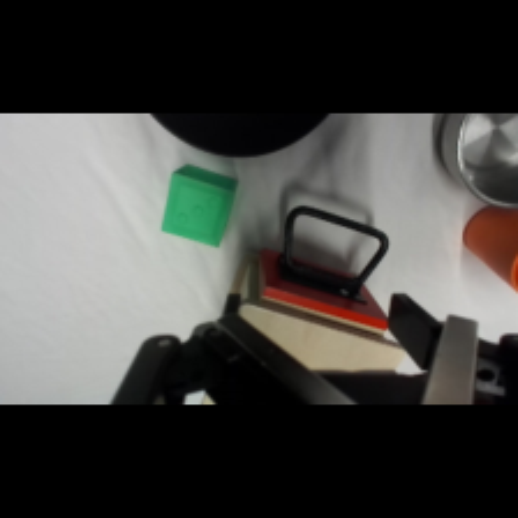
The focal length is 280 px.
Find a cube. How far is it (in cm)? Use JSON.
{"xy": [200, 206], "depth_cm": 25.1}
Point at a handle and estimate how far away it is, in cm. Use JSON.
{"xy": [334, 246], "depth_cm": 32.0}
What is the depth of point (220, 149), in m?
0.222
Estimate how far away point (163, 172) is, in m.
0.287
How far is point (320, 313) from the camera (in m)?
0.240
